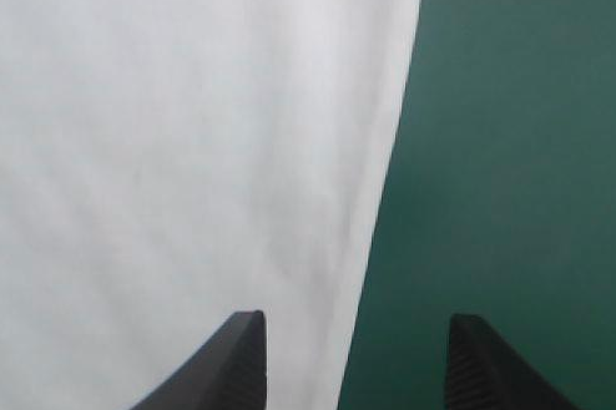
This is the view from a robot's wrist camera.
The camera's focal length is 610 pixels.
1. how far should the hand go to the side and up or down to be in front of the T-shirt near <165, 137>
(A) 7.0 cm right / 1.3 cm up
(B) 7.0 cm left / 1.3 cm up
(B)
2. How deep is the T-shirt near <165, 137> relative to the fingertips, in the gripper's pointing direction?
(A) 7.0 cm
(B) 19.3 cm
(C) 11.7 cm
(C)
